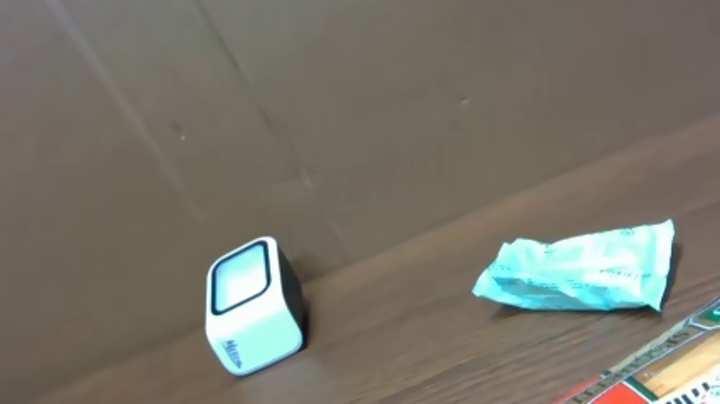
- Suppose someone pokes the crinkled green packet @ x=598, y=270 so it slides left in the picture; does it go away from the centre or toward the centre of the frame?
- toward the centre
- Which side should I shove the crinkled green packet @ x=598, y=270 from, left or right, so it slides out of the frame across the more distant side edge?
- right
